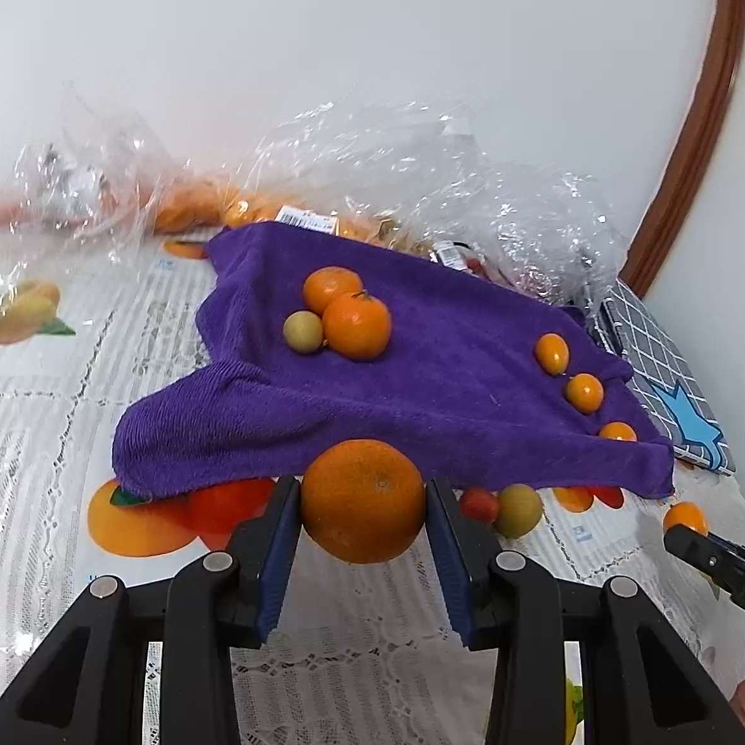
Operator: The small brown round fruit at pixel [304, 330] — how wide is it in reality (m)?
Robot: Approximately 0.023 metres.
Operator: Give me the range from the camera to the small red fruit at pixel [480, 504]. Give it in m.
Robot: Approximately 0.169 metres.
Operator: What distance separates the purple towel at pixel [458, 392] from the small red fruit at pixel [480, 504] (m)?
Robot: Approximately 0.101 metres.
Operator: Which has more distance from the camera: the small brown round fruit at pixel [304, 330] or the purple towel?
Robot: The purple towel.
